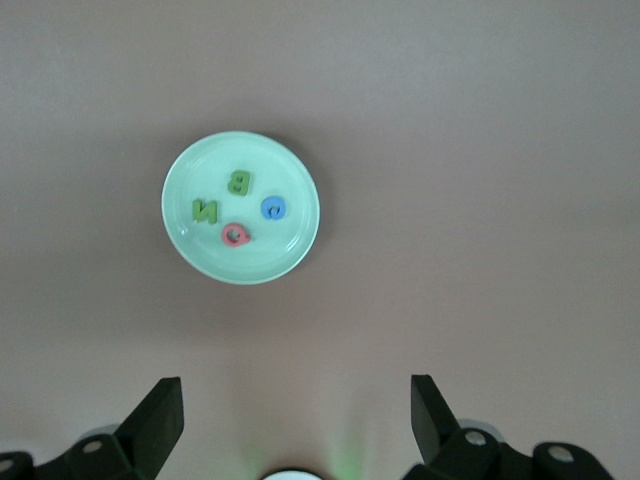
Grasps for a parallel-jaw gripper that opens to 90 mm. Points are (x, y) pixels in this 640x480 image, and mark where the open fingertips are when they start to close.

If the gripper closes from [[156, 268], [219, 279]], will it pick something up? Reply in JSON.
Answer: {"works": false, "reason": "slips"}

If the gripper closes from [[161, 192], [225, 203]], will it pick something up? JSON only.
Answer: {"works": true}

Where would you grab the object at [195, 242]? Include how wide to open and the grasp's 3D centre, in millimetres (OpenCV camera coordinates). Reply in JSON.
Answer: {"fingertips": [[159, 193], [227, 205]], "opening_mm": 88, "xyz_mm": [-168, -55, 503]}

